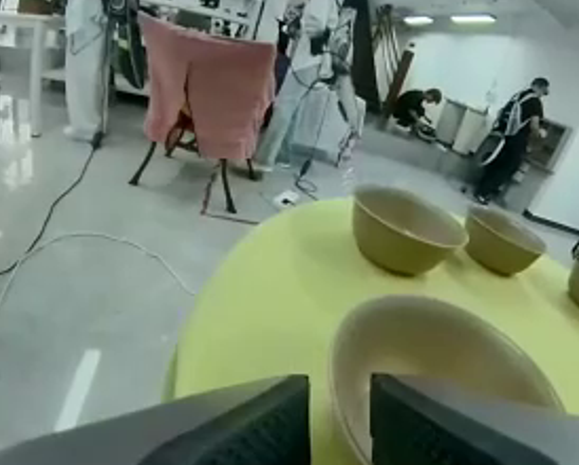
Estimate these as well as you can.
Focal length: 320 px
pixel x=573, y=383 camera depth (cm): 19
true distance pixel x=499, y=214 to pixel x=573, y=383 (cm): 26
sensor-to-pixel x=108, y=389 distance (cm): 83
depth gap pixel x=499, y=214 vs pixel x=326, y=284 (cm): 15
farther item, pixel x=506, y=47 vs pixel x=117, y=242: pixel x=506, y=47
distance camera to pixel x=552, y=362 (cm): 21
